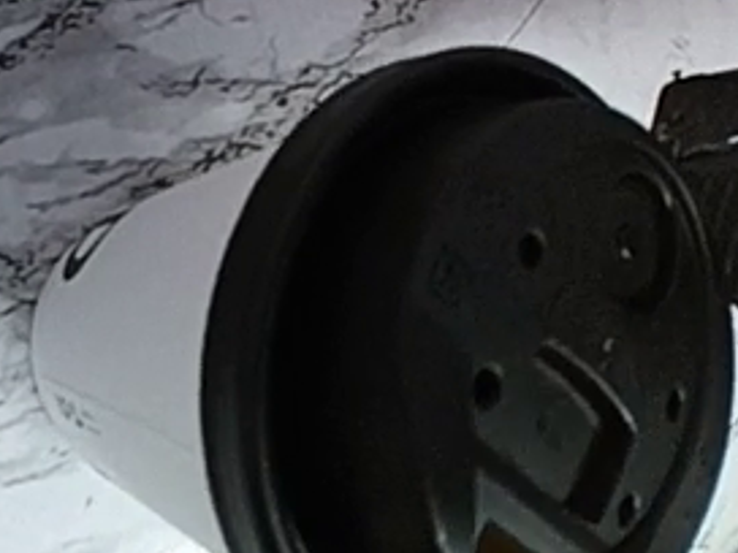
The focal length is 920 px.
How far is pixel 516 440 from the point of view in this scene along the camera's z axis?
0.334 ft

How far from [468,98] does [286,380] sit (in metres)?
0.04

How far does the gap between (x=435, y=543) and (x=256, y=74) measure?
157 millimetres

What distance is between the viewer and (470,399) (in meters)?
0.10

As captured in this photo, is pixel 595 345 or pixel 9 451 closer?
pixel 595 345

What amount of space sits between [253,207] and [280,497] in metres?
0.03

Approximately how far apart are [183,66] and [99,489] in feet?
0.33

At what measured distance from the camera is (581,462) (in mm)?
110

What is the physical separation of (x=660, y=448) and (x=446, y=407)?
0.133ft

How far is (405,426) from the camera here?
0.304 feet

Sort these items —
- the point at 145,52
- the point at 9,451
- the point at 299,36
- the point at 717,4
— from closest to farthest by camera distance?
1. the point at 9,451
2. the point at 145,52
3. the point at 299,36
4. the point at 717,4

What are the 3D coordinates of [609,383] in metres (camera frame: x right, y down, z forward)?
(0.030, 0.013, 0.112)

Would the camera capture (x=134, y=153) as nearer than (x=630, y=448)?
No

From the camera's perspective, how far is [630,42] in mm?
330

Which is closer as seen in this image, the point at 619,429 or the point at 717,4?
the point at 619,429

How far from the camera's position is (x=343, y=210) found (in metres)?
0.10

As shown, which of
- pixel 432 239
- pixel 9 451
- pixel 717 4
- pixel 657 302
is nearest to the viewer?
pixel 432 239

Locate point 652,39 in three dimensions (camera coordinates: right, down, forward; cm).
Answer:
(11.3, -8.9, 33.9)

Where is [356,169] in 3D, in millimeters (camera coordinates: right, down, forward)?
(-1, -12, 104)

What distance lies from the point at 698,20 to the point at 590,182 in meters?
0.29

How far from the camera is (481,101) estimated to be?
0.11 m

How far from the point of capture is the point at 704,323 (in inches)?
5.02

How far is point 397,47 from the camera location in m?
0.25
